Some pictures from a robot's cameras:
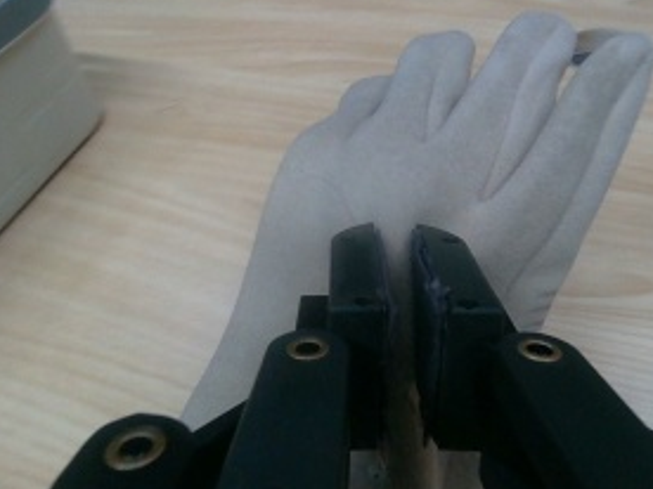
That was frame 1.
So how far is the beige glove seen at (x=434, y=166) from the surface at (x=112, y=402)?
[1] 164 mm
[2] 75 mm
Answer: [1] 164 mm
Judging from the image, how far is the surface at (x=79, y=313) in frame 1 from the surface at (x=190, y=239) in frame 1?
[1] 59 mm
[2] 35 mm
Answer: [1] 59 mm
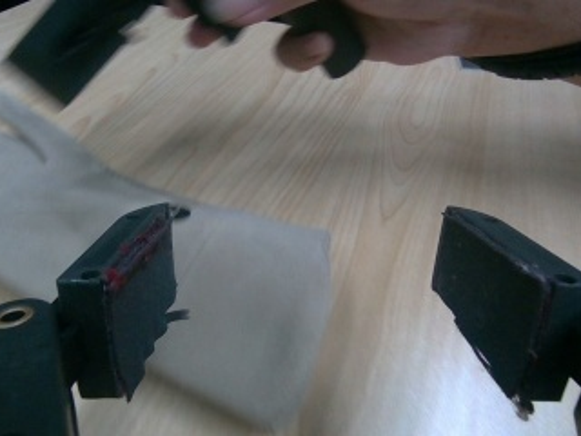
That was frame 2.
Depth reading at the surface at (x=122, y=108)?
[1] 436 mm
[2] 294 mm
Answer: [2] 294 mm
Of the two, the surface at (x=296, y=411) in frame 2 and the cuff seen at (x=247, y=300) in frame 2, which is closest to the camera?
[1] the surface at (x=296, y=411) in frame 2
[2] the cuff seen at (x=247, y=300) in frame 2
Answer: [1] the surface at (x=296, y=411) in frame 2
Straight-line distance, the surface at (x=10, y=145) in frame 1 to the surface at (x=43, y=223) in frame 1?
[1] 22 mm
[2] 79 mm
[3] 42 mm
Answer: [3] 42 mm
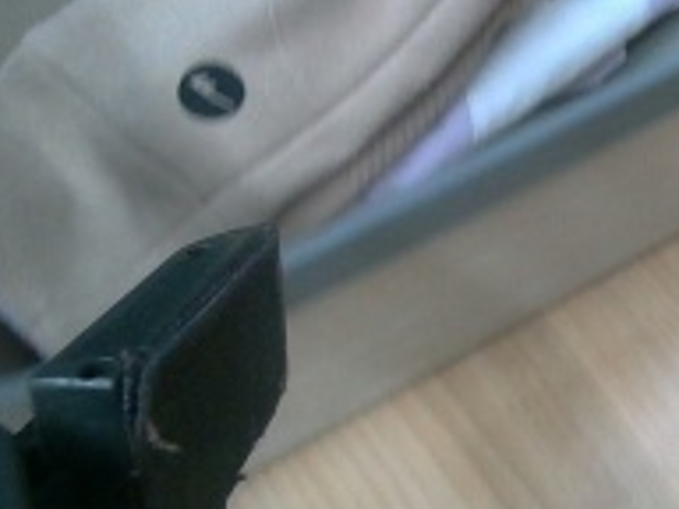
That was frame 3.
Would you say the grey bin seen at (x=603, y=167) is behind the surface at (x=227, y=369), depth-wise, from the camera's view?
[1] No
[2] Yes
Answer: [2] Yes
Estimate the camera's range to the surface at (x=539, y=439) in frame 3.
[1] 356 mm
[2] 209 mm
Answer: [2] 209 mm
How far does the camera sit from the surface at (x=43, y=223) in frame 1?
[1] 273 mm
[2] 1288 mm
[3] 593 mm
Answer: [1] 273 mm
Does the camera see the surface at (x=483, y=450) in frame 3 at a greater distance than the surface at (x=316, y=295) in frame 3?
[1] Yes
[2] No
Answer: [1] Yes
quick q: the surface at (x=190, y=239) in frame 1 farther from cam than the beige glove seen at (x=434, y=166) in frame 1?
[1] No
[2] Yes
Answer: [2] Yes
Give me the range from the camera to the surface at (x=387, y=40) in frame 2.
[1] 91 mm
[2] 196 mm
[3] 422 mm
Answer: [2] 196 mm
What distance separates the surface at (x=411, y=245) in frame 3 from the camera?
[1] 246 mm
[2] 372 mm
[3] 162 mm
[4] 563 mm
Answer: [3] 162 mm
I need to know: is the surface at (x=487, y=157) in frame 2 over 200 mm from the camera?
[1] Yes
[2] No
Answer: [1] Yes
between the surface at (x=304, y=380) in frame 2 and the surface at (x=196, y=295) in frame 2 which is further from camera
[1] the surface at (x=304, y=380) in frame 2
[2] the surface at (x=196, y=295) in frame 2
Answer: [2] the surface at (x=196, y=295) in frame 2
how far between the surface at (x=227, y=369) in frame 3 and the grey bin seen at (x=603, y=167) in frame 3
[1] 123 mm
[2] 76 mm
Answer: [1] 123 mm
